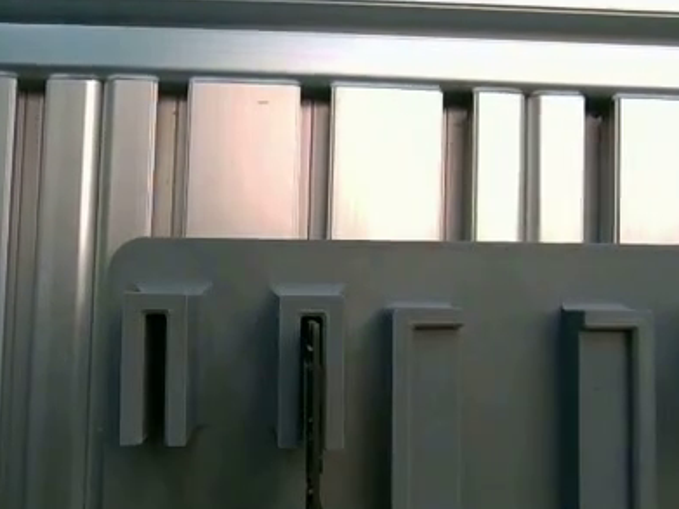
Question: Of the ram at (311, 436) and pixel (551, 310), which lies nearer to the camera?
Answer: The ram at (311, 436).

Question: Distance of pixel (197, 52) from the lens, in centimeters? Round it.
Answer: Around 19 cm.

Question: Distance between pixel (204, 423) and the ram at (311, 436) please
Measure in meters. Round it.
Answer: Around 0.03 m.

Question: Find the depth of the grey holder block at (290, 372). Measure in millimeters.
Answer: Around 165 mm.

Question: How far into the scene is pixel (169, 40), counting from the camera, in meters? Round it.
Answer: Around 0.19 m.

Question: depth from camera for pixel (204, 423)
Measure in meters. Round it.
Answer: Around 0.18 m.

